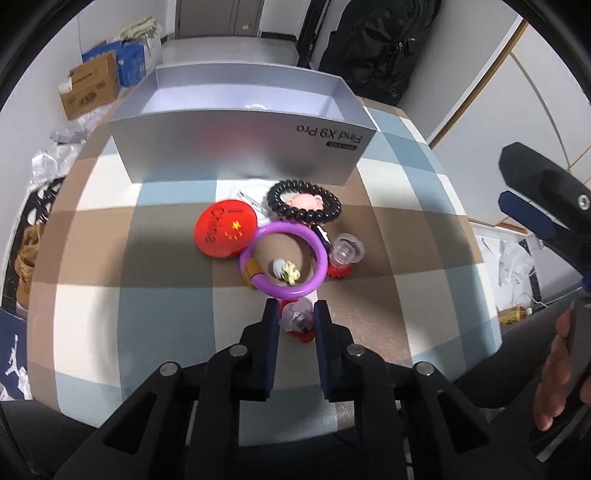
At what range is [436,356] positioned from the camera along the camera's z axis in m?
0.139

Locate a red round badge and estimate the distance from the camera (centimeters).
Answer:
(225, 232), 13.5 centimeters

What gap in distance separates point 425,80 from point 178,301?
1.907ft

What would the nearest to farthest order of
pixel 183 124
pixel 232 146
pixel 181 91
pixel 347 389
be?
1. pixel 347 389
2. pixel 183 124
3. pixel 232 146
4. pixel 181 91

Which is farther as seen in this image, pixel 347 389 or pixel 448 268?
pixel 448 268

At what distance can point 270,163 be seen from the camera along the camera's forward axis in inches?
6.12

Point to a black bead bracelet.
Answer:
(304,203)

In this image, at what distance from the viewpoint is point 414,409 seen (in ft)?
0.171

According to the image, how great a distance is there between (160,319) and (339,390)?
10.4 cm

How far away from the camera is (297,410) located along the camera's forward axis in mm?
107

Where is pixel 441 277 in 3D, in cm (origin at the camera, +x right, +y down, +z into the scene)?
(13.1, 2.3, 17.2)

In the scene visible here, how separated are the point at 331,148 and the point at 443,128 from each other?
0.385 meters

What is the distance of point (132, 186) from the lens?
0.464 ft

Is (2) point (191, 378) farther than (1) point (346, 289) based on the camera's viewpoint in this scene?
No

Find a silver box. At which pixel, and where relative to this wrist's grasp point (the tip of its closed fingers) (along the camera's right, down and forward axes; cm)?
(239,148), offset (-3.6, -10.4, 0.7)

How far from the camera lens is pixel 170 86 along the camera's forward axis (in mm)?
149

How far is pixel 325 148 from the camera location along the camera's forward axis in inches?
5.79

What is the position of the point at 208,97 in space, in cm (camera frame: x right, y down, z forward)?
(-8.4, -15.0, 17.2)

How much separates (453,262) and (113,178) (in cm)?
31.9

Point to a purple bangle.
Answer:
(285,263)

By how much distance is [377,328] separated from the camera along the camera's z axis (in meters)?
0.140
